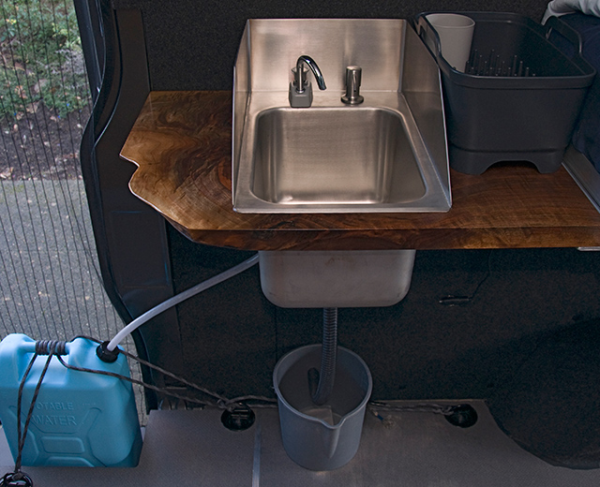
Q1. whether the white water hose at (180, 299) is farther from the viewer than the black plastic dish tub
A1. Yes.

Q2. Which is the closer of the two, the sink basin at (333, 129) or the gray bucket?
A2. sink basin

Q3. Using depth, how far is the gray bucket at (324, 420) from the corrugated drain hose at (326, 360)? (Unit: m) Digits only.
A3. 0.21

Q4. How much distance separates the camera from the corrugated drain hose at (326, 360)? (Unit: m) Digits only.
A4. 1.83

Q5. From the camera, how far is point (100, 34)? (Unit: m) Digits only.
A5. 1.64

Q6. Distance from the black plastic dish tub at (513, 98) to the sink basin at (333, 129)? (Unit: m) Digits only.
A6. 0.37

